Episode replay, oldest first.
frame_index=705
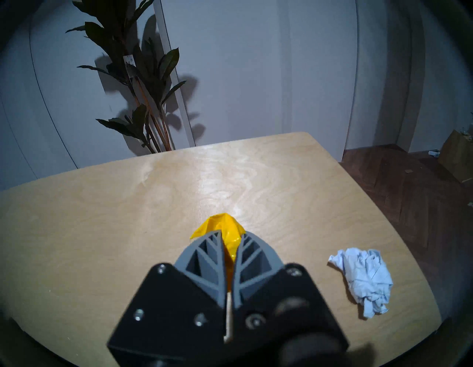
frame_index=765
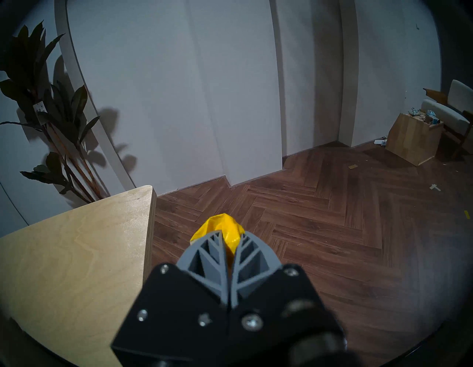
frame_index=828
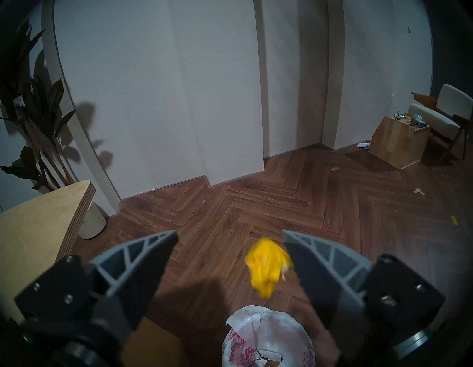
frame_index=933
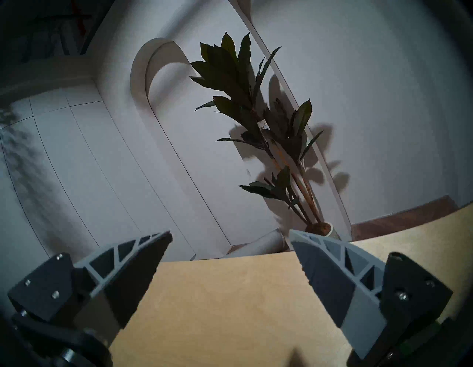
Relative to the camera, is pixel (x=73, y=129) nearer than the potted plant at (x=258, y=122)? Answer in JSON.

{"value": false}

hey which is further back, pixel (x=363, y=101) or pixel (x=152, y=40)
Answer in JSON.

{"value": "pixel (x=152, y=40)"}

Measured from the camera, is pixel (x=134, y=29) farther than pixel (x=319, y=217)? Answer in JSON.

{"value": true}

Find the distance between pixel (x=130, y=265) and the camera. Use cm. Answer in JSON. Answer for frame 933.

{"value_cm": 7.5}

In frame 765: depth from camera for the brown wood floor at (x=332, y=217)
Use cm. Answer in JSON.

{"value_cm": 106.5}

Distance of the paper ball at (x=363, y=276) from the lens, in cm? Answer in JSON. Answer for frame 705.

{"value_cm": 11.3}

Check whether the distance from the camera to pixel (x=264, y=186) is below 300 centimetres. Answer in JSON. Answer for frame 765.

{"value": true}

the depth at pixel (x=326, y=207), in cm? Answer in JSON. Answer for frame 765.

{"value_cm": 115.0}

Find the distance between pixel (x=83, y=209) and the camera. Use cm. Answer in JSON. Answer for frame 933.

{"value_cm": 142.5}

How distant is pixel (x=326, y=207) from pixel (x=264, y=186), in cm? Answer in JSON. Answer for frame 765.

{"value_cm": 48.3}

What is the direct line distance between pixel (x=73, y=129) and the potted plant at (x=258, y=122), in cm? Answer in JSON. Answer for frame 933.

{"value_cm": 178.3}

